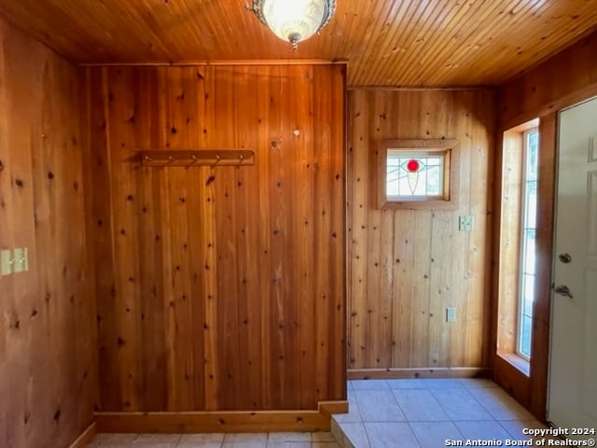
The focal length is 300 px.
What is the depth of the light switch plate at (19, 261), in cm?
153.7
